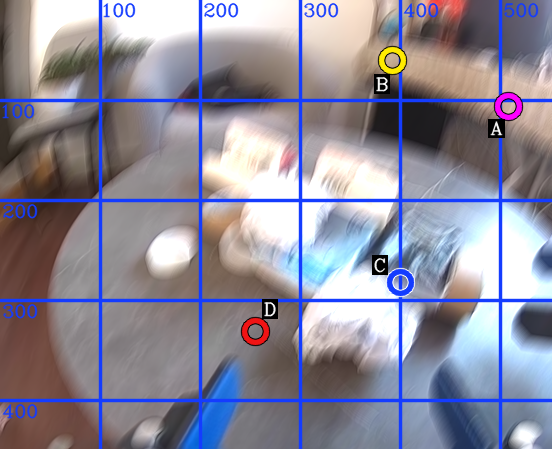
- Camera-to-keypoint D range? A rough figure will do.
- 18 centimeters
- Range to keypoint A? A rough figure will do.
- 79 centimeters
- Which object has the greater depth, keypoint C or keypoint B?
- keypoint B
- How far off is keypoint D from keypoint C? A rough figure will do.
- 9 centimeters
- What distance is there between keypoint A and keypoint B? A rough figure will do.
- 72 centimeters
